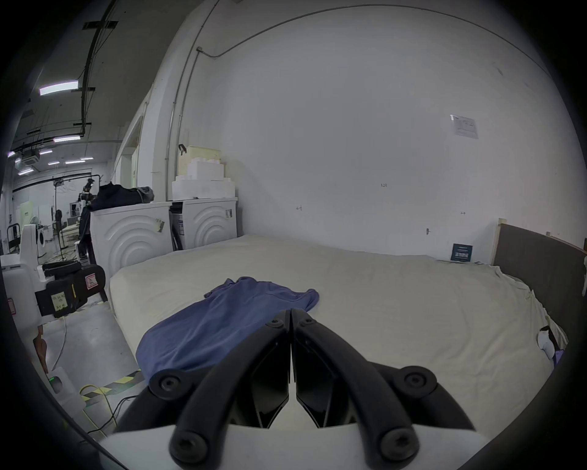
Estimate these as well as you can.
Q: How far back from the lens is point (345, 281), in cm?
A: 67.7 centimeters.
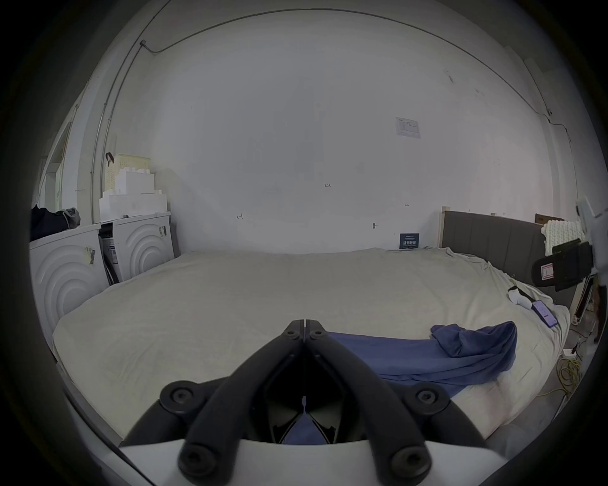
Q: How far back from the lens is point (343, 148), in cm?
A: 113.3 centimeters.
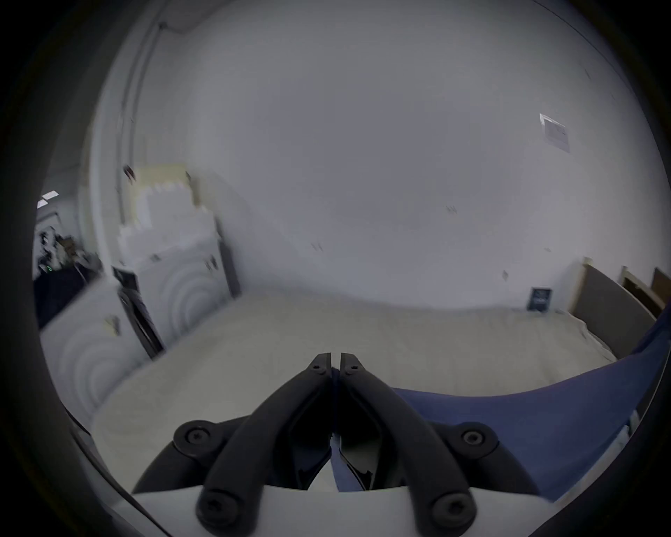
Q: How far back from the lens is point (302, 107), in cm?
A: 75.9 centimeters.
